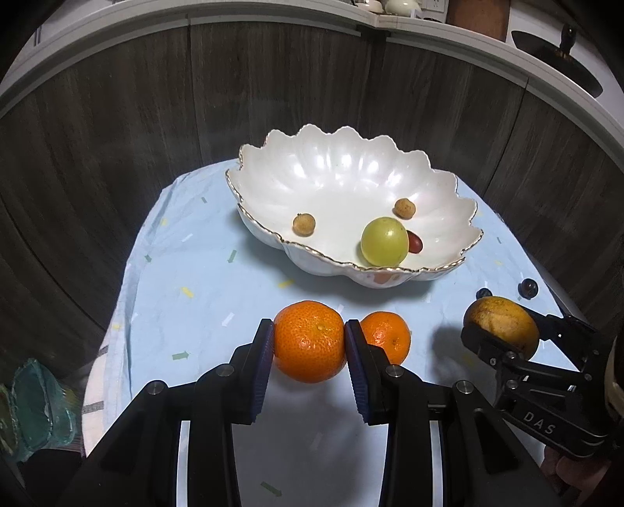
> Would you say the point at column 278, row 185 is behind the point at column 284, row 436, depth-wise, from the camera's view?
Yes.
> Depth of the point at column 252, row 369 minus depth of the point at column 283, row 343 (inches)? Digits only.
-1.2
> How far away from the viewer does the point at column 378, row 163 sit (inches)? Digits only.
13.1
